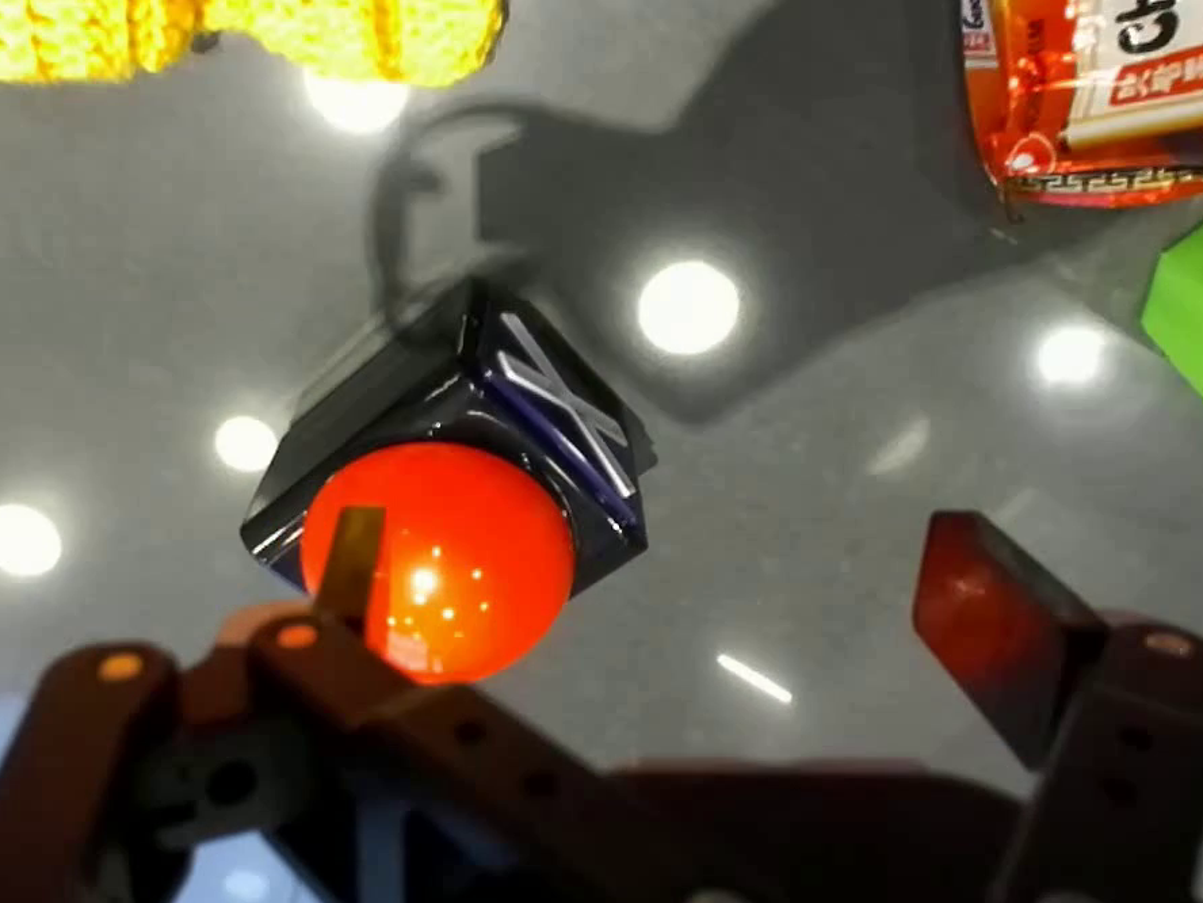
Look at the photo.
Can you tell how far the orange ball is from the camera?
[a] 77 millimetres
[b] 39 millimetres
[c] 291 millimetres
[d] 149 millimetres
[c] 291 millimetres
